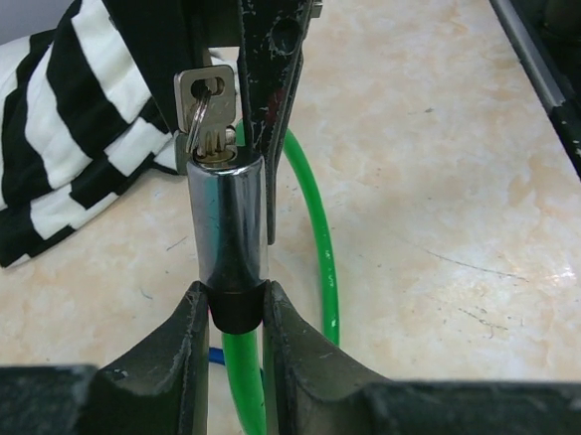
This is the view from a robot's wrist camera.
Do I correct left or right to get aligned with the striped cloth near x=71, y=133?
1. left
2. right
1
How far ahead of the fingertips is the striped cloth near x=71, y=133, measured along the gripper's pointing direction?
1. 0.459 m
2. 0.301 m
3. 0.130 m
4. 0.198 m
2
